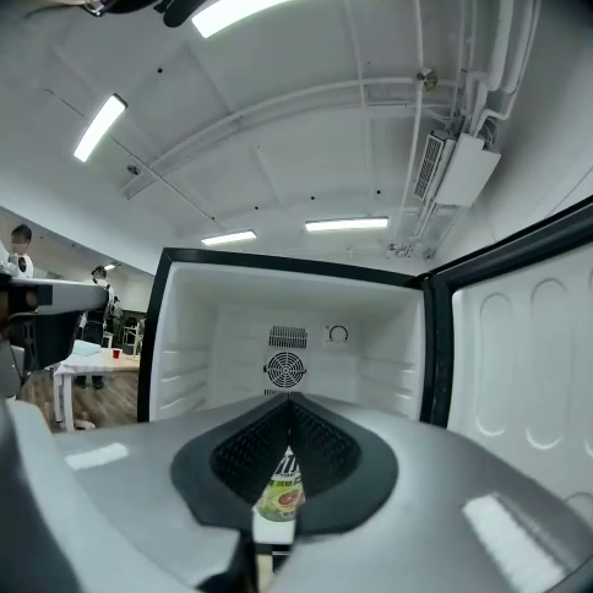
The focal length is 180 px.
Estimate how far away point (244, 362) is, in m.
0.409
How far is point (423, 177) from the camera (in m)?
1.642
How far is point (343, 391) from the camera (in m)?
0.405
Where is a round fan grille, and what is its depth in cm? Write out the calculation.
Pixel: (286, 370)
Endpoints: (272, 383), (298, 357)
Apparent size = √((298 - 272)² + (383 - 357)²) = 37 px
True size ≈ 8.6 cm
Distance from the camera = focal length × true size / apparent size = 180 × 8.6 / 37 = 41.8 cm
